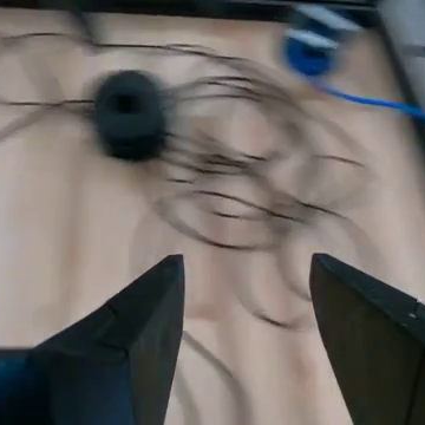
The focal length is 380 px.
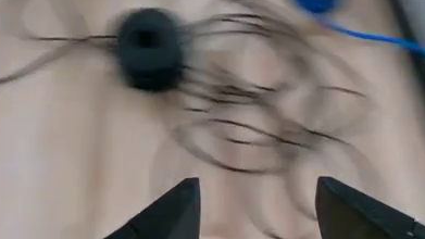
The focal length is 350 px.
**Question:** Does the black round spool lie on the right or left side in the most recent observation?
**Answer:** left

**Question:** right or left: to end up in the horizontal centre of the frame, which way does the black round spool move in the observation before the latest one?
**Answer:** right

